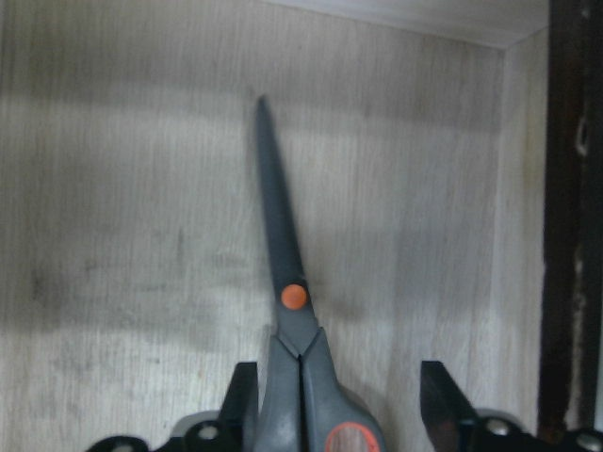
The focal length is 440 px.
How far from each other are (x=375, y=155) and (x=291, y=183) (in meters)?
0.041

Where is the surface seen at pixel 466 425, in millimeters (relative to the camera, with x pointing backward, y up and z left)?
(-115, -53, -43)

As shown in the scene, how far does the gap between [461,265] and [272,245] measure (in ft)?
0.303

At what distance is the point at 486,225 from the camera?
21.0 centimetres

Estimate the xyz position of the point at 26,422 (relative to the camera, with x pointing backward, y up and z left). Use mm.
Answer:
(-158, -72, 102)

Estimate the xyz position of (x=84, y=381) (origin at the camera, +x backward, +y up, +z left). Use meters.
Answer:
(-0.163, -0.059, 0.083)

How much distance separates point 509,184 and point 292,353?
0.422 ft

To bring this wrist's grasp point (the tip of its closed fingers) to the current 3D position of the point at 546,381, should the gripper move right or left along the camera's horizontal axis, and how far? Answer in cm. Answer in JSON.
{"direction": "right", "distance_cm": 5.7}

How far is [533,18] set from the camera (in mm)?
185

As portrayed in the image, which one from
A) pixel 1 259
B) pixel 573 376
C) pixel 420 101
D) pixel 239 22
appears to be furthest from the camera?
pixel 420 101

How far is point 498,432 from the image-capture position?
107mm

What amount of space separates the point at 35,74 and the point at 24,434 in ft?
0.430

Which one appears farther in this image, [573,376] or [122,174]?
[122,174]

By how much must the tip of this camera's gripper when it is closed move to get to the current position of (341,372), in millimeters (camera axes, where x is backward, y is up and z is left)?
(-30, -6, -4)

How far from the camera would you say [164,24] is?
0.553 feet

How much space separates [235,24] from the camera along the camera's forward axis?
176mm

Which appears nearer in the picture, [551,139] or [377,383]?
[551,139]

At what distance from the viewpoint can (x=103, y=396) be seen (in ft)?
0.541

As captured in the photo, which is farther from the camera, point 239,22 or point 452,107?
point 452,107

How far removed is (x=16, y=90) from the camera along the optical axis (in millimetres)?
155

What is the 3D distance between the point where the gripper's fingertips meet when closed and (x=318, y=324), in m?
0.032

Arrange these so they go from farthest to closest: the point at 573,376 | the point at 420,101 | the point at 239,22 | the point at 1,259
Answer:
1. the point at 420,101
2. the point at 239,22
3. the point at 1,259
4. the point at 573,376

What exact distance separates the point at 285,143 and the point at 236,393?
0.100 meters

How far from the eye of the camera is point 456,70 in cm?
20.5

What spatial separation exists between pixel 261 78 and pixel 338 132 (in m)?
0.039

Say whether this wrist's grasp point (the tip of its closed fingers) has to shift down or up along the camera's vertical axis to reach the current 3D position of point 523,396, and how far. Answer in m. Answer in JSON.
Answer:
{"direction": "down", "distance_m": 0.022}

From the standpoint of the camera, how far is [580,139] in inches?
4.68
